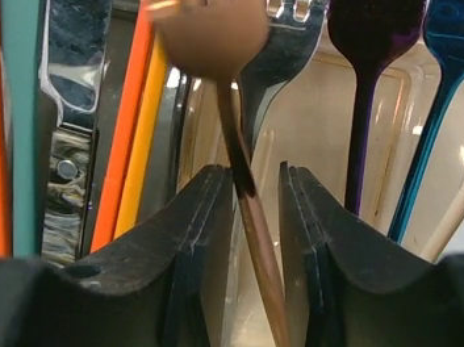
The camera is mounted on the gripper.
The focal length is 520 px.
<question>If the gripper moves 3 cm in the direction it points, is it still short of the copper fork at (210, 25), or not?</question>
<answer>No.</answer>
